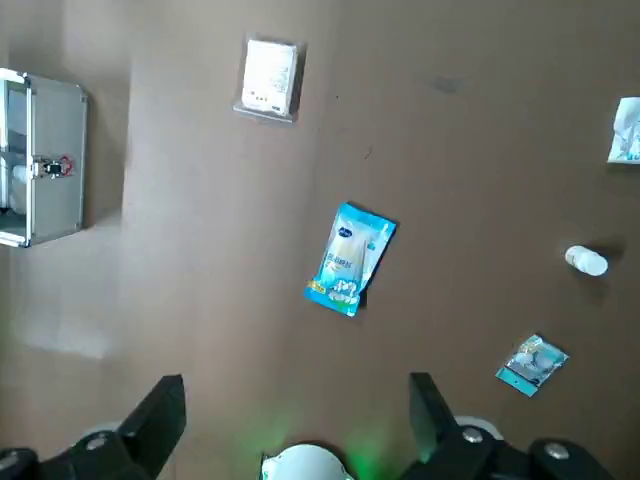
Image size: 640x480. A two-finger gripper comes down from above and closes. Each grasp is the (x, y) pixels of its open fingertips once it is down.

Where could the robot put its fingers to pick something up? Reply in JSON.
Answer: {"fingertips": [[242, 74], [299, 83]]}

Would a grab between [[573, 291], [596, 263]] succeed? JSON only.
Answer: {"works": false, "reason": "finger_hits_object"}

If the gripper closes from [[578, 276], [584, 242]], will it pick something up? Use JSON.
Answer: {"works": true}

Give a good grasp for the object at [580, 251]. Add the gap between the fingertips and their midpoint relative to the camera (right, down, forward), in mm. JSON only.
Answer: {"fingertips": [[574, 274], [596, 245]], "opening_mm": 52, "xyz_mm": [395, 28, 575]}

